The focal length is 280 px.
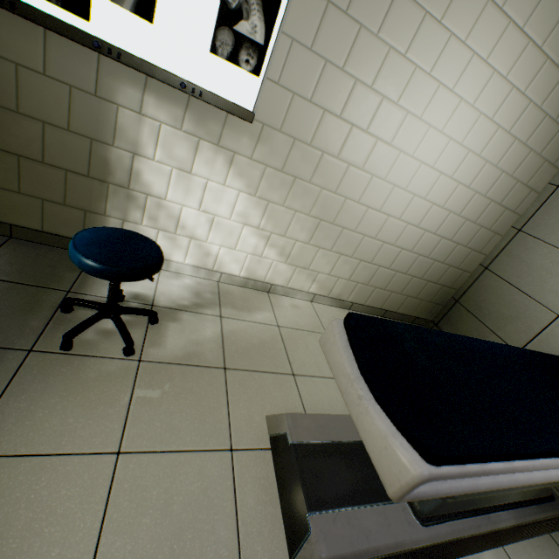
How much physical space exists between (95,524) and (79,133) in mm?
2040

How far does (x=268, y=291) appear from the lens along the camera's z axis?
2764 millimetres

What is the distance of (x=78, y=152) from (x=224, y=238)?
1.11 m

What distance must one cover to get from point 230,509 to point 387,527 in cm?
70

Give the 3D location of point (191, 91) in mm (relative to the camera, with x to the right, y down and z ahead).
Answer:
(-526, -1128, 1675)

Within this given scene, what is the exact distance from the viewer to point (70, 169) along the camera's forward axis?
186 centimetres

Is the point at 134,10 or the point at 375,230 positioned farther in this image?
the point at 375,230

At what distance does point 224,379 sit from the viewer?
1.72m

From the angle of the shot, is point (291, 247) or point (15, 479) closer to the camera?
point (15, 479)

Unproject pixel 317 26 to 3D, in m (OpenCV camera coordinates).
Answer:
(0.23, -1.56, 1.73)

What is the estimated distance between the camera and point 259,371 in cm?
188

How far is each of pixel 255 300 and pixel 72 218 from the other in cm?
153

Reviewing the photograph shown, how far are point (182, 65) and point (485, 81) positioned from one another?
2.20 metres

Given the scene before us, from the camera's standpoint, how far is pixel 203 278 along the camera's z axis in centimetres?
252

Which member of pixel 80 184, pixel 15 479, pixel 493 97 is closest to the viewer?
pixel 15 479

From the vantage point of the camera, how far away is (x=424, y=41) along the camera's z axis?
1894 mm

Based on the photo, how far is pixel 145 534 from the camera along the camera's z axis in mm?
1020

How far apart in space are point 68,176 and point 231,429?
6.31 feet

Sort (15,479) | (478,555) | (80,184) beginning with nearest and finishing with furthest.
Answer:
(15,479) → (478,555) → (80,184)

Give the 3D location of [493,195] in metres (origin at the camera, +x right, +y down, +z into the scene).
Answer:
(2.10, -0.83, 2.74)

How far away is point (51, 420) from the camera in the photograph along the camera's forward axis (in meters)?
1.19

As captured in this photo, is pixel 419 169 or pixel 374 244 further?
pixel 374 244

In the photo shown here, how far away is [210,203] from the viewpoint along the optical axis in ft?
7.16
